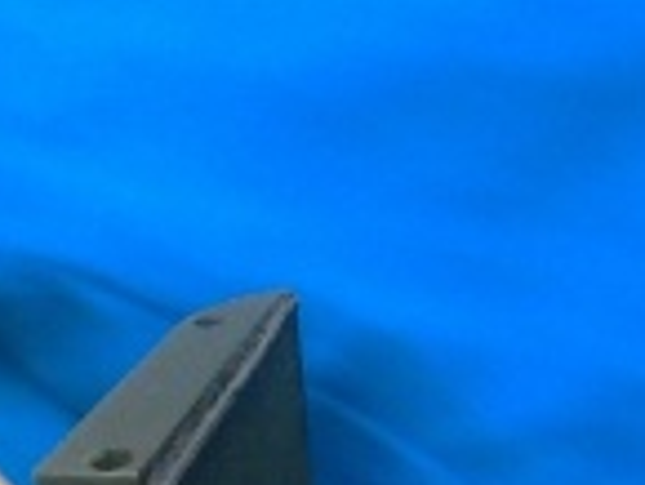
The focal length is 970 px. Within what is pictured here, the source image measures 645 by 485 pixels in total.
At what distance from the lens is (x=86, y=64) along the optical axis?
6.11 inches

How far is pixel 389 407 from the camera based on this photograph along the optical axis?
0.115 metres

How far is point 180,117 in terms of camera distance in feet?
0.477

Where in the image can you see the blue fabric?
[620, 206]

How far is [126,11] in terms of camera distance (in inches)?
6.47

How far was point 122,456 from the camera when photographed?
7.2 centimetres

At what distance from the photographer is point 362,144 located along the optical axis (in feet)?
0.447

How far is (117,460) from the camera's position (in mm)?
72
